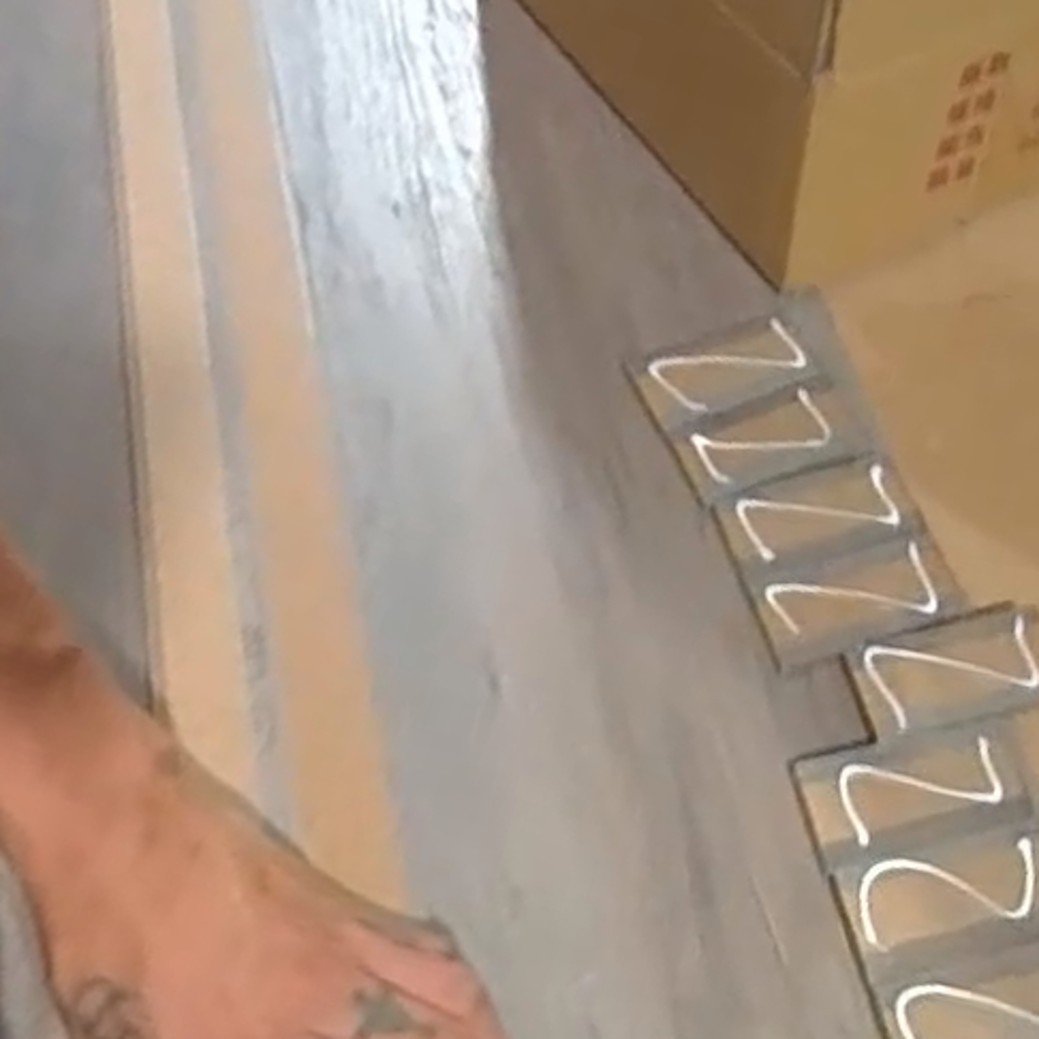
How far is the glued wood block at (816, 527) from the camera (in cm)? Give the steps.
Opposite edges: (724, 544), (901, 491)
Actual size ≈ 7.5 cm
Size in pixels = √((901 - 724)² + (544 - 491)²) = 185 px
Focal length ≈ 1410 px
Depth = focal length · actual size / size in pixels = 1410 · 7.5 / 185 = 57.2 cm
